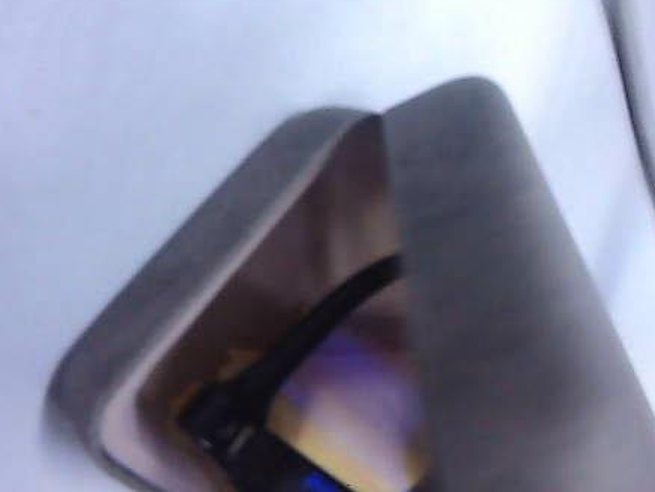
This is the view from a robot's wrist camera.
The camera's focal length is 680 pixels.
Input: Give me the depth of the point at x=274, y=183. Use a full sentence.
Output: From the viewpoint of this photo, the point at x=274, y=183 is 11.0cm away.
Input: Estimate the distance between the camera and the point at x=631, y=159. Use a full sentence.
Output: Seen from the camera, the point at x=631, y=159 lies at a depth of 18.2cm.
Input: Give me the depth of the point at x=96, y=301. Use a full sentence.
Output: The distance between the lens and the point at x=96, y=301 is 10.3cm.
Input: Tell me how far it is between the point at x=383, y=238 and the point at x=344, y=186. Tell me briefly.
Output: Straight-line distance, the point at x=383, y=238 to the point at x=344, y=186: 1.6cm.
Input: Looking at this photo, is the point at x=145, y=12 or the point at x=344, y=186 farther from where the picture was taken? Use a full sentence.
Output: Of the point at x=145, y=12 and the point at x=344, y=186, the one sitting further away is the point at x=344, y=186.
